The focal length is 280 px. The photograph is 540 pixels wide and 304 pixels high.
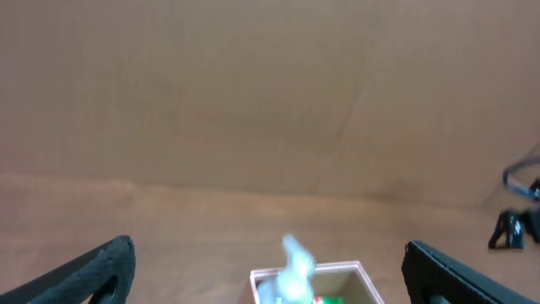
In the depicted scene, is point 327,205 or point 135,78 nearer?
point 135,78

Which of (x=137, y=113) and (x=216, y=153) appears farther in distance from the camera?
(x=216, y=153)

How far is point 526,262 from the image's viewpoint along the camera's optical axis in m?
0.752

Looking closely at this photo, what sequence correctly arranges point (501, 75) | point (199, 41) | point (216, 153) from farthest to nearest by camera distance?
point (501, 75), point (216, 153), point (199, 41)

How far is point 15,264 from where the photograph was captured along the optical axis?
1.302ft

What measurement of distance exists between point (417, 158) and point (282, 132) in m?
0.409

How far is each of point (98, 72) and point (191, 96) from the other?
15.6 cm

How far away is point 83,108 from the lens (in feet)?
1.611

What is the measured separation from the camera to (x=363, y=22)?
1.662ft

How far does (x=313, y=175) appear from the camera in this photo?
0.708 m

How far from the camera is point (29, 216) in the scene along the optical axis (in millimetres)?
465

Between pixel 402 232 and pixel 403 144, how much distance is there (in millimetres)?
230

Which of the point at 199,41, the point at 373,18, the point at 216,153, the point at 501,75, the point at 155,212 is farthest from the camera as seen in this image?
the point at 501,75

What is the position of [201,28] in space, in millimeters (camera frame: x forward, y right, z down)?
(456, -117, -208)

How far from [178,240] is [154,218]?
0.071 metres

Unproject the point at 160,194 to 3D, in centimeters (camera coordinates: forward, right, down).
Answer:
(59.3, -23.9, 9.0)

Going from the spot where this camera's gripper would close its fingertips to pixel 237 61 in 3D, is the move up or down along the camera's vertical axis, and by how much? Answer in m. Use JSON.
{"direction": "up", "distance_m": 0.202}

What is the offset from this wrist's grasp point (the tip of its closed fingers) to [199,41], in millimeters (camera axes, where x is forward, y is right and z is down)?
(372, -121, -224)

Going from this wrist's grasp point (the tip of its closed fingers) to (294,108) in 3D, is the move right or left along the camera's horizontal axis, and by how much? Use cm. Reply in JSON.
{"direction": "right", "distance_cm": 5.2}

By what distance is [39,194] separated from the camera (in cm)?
50.8

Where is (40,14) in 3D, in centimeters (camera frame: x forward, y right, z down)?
(40.0, -34.0, -20.3)

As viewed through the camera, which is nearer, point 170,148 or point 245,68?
point 245,68

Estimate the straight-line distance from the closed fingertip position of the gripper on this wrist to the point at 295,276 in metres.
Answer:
0.276

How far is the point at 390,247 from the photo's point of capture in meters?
0.651

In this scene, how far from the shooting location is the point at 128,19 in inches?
16.80

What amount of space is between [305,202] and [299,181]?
0.054 meters

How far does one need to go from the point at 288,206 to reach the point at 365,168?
0.234 meters
